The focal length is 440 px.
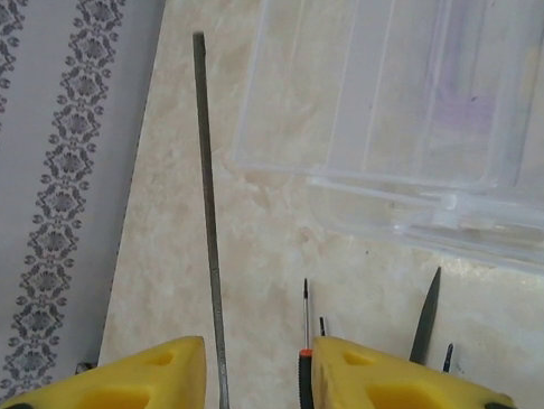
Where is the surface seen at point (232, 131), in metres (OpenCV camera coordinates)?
(-0.041, -0.074, 0.446)

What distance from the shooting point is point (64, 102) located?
0.63 meters

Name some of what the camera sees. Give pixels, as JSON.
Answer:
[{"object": "thin grey rod", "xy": [209, 233]}]

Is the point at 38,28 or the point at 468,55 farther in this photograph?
the point at 38,28

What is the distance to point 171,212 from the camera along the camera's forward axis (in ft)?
1.70

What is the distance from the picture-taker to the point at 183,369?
0.246 feet

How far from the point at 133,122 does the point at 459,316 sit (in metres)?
0.59

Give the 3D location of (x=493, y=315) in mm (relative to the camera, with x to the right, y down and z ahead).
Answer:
(114, 57, 232)

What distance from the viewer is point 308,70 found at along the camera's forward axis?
14.58 inches

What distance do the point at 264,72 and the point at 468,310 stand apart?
0.28 metres

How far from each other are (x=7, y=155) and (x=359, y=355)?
0.65 m

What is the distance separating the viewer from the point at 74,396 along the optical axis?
6.6 cm

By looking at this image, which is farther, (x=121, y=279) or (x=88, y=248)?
(x=88, y=248)

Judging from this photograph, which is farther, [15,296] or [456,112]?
[15,296]

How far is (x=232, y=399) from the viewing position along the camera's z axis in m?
0.38

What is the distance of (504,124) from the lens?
239mm

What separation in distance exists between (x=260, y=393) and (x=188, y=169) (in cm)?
25.7

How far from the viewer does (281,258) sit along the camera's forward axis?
36.1 centimetres
